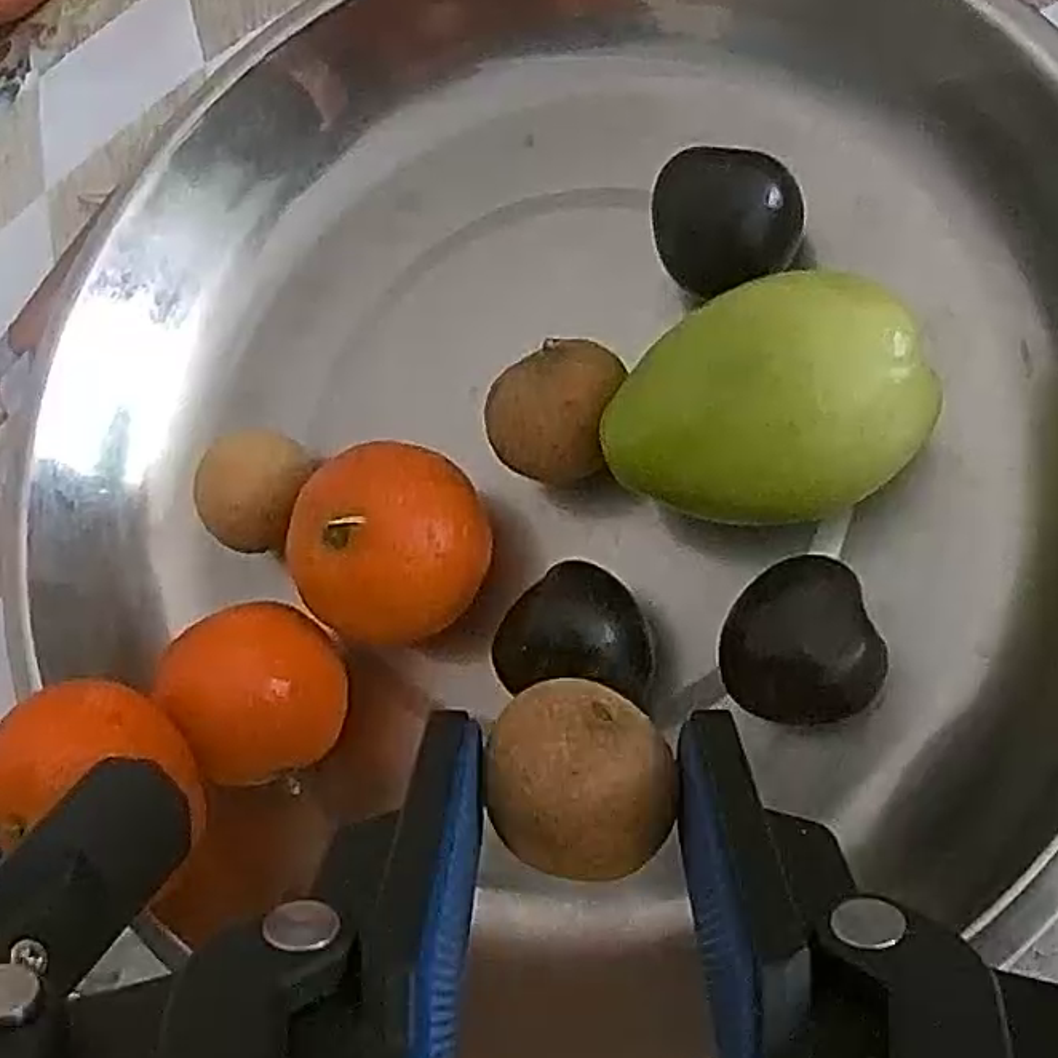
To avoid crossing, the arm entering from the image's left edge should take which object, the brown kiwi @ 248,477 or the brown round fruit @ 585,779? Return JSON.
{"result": "the brown kiwi"}
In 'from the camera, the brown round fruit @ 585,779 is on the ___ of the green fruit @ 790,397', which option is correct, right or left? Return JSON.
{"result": "left"}
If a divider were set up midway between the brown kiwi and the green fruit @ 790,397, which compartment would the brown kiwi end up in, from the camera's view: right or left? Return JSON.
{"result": "left"}
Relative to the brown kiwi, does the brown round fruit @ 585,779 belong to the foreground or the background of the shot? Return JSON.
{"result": "the foreground"}
